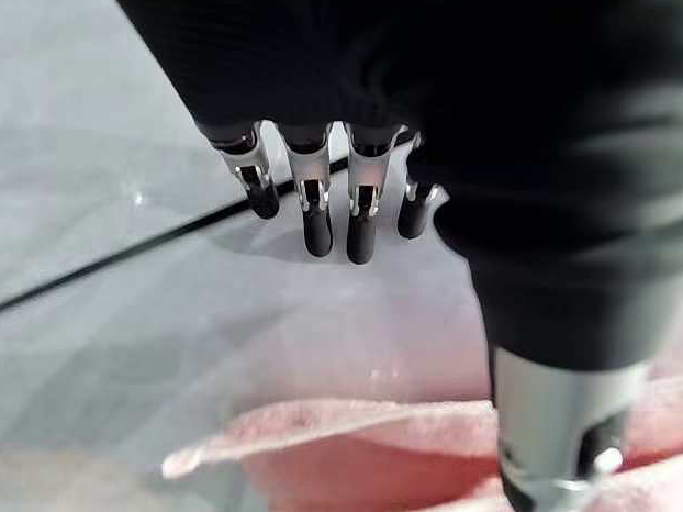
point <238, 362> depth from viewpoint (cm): 22.8
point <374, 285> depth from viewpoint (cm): 20.0
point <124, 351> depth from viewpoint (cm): 22.8
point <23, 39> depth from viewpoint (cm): 16.2
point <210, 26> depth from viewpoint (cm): 6.8
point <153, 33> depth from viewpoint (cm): 7.3
